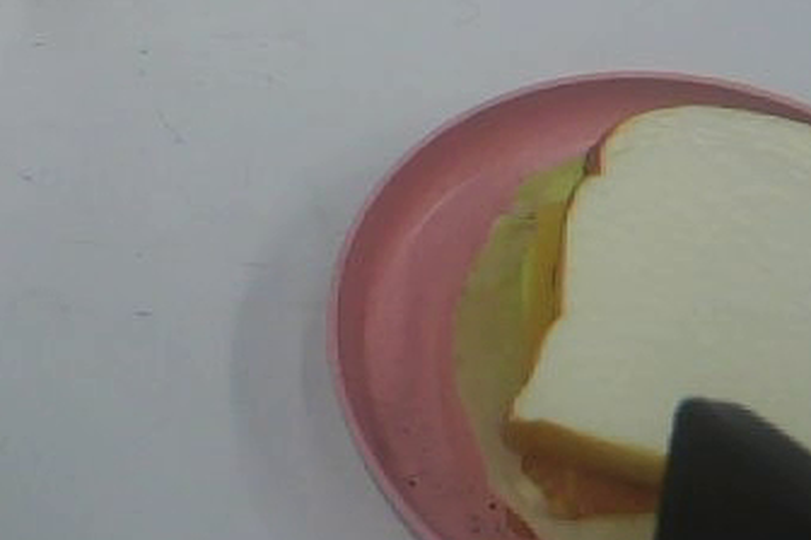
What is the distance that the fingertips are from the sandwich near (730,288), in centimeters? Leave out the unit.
26.1
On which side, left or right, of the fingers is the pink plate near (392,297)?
right
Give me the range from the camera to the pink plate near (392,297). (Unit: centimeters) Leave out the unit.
40.9
